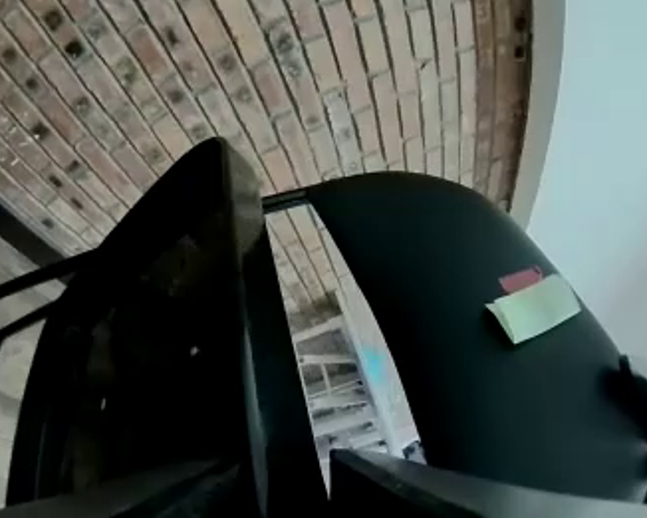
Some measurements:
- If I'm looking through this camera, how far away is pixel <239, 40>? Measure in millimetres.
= 497
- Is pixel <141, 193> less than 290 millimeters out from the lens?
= no
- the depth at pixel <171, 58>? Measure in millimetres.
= 476
